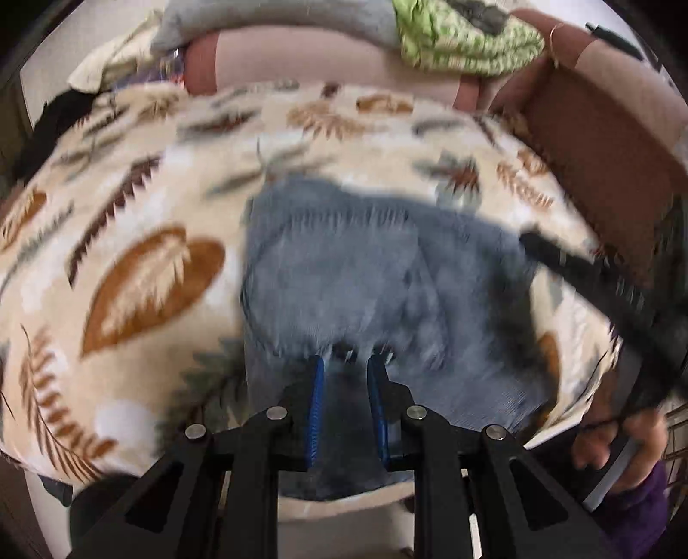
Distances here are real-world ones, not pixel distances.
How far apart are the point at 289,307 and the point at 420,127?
458mm

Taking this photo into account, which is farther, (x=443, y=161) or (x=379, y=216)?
(x=443, y=161)

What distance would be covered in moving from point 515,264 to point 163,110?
67.5cm

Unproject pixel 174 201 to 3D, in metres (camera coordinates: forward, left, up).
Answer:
(0.237, 0.188, 0.105)

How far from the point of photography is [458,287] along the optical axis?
0.18m

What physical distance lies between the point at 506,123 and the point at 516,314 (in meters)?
0.69

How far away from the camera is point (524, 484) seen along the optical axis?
44 mm

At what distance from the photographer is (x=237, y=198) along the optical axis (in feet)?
0.83

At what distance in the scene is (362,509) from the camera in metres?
0.15

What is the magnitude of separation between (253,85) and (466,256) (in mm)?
603

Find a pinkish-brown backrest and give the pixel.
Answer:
(323, 56)

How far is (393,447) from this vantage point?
0.216 ft

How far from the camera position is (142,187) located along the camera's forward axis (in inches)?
9.47

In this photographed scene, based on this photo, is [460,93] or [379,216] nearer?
[379,216]

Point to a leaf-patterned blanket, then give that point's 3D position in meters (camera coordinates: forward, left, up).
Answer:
(142, 267), at (0.190, 0.183, 0.026)

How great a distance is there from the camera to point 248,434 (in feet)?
0.21

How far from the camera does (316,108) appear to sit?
39.1 cm

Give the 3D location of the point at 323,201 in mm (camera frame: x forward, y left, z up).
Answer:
(195, 15, 73)

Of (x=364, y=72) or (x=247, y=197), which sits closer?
(x=247, y=197)
